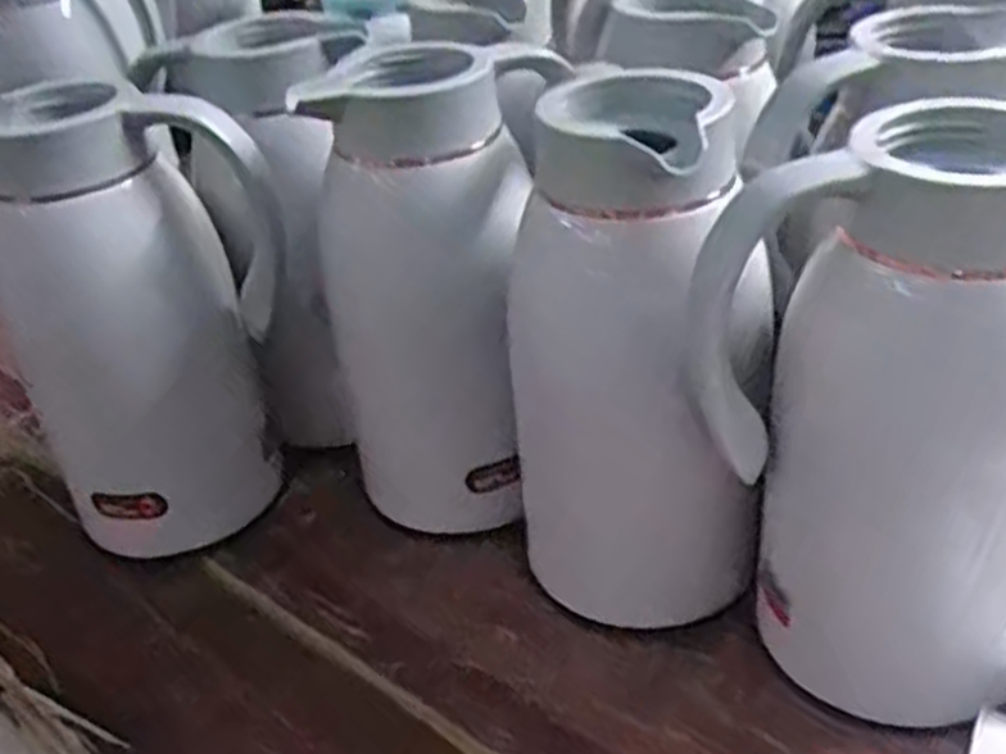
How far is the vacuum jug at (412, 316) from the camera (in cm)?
59.5
